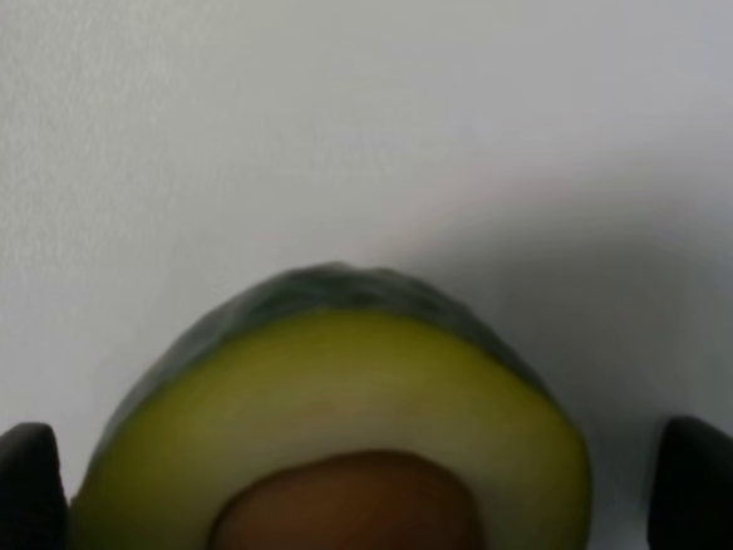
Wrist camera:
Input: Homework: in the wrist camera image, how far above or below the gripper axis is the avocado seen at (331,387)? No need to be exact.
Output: 3 cm up
